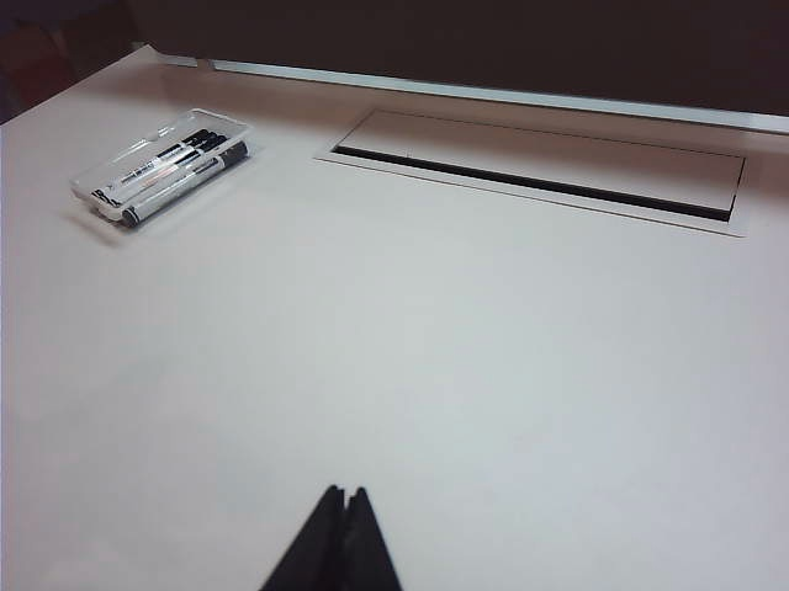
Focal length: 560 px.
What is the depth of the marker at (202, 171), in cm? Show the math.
True size ≈ 14.6 cm
Opposite edges: (125, 220), (245, 145)
Size in the image = sqrt((245 - 125)^2 + (220 - 145)^2) = 142 px
Distance from the camera = focal length * true size / size in the image = 560 * 14.6 / 142 = 57.6 cm
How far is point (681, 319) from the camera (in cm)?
36.5
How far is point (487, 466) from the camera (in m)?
0.310
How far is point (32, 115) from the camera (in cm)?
78.2
